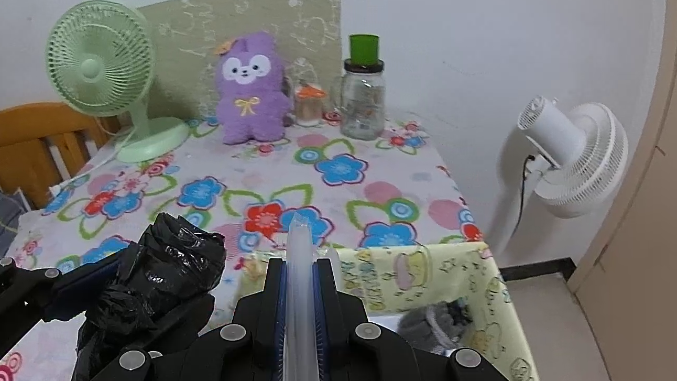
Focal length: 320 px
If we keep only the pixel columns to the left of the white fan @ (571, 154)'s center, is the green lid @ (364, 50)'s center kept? yes
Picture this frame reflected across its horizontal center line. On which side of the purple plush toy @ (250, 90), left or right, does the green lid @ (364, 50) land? right
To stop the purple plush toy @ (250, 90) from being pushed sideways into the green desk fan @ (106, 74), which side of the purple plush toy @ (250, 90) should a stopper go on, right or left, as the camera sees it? left
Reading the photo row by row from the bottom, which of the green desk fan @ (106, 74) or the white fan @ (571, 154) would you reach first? the white fan
